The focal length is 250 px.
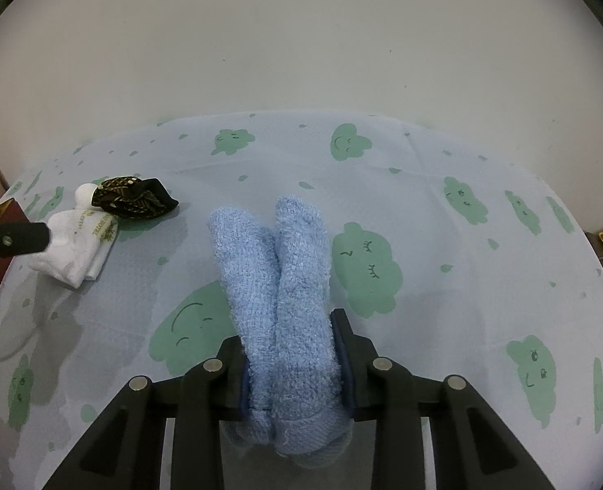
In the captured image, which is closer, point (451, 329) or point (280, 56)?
point (451, 329)

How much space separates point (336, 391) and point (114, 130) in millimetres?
468

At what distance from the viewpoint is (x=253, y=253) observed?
10.4 cm

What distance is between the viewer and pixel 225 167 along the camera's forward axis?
0.711ft

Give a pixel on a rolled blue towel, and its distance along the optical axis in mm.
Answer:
(282, 286), 88 mm

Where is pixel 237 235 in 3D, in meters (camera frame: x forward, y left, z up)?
(0.108, 0.028, 0.004)

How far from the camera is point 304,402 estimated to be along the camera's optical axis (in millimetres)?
66

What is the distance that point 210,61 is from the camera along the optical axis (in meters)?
0.244

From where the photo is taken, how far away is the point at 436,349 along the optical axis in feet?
0.360

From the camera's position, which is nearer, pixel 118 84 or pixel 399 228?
pixel 399 228

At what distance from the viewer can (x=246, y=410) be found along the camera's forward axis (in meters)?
0.063

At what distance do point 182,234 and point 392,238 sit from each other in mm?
143

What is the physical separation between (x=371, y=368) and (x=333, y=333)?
21 mm

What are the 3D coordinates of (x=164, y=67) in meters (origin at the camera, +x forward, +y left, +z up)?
(0.243, 0.185, 0.243)

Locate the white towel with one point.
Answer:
(76,245)

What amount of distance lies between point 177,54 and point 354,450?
0.415 m

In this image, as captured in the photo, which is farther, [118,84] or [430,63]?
[118,84]

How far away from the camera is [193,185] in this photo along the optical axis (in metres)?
0.202

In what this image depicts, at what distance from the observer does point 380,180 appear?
0.664 ft
